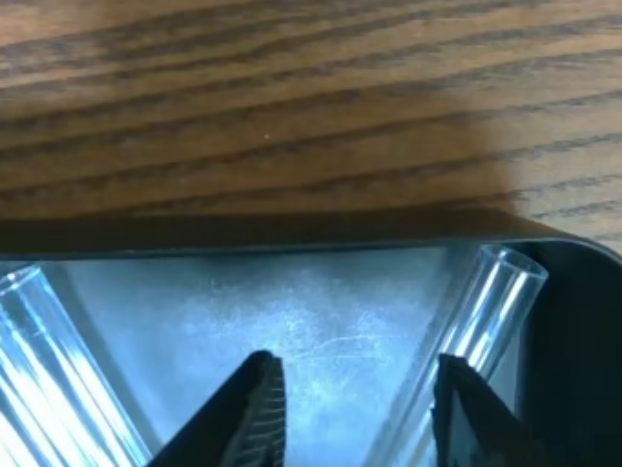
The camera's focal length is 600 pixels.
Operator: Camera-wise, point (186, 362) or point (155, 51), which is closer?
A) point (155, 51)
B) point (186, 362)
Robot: A
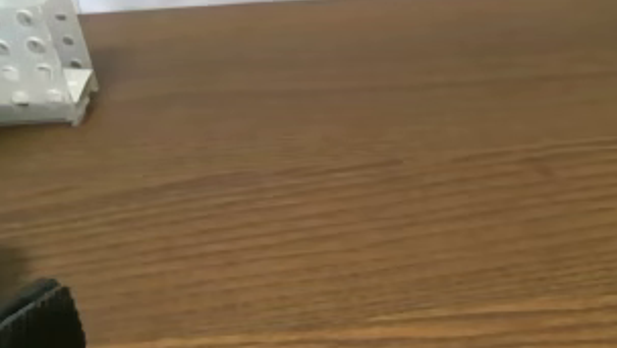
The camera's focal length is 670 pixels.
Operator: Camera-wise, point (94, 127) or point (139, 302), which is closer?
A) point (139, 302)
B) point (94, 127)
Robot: A
